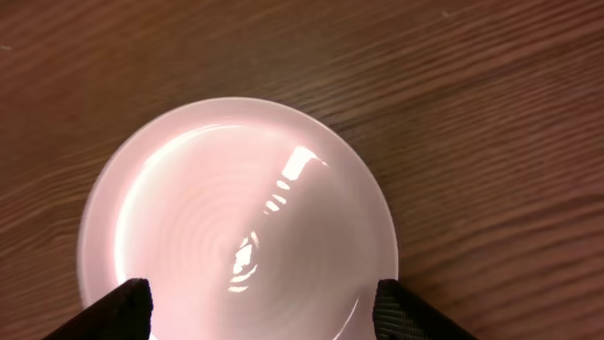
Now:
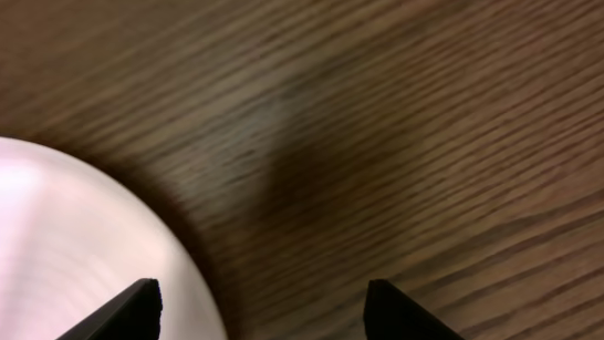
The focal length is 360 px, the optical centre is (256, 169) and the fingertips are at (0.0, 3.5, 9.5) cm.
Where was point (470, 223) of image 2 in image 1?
[557, 193]
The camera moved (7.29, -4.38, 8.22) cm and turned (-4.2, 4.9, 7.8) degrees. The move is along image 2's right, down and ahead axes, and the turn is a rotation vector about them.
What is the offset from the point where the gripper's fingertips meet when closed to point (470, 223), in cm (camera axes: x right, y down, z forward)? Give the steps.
Match in image 1: (557, 193)
Lens distortion: small
With the camera's turn undone = (557, 193) rotated by (4.2, -4.9, -7.8) degrees = (507, 129)
Shift in y = 129 - 223 = -94 px
Pixels from centre = 129 - 169 = -40 px
Depth = (focal length * move down - pixels from centre * move ahead) / shift = (360 * (-4.38) - (-40) * 8.22) / (-94) = (-1576.8 - (-328.8)) / (-94) = -1248 / (-94) = 13.3 cm
Right of the camera = (x - centre x) * depth / focal length = (470 - 256) * 13.3 / 360 = 7.9 cm
Down from the camera = (y - centre y) * depth / focal length = (223 - 169) * 13.3 / 360 = 2.0 cm
Offset = (right, down, depth) - fingertips = (7.9, 2.0, 13.3) - (0.0, 3.5, 9.5) = (7.9, -1.5, 3.8) cm
If I closed now, would that point be between the fingertips? no
